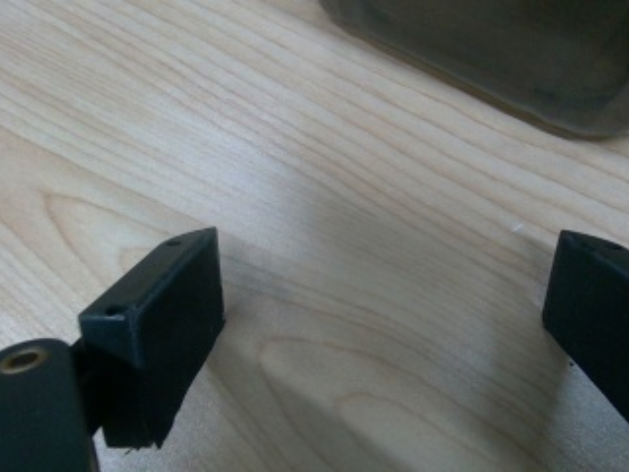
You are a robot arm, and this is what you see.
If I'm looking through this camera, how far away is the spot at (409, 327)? Depth: 9.9 cm.
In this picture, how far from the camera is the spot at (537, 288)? Around 10.1 cm.
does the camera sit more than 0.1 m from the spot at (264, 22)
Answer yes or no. Yes.
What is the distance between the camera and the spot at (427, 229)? About 11.1 cm.
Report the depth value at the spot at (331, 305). The depth is 10.3 cm.
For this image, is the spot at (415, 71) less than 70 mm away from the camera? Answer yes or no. No.
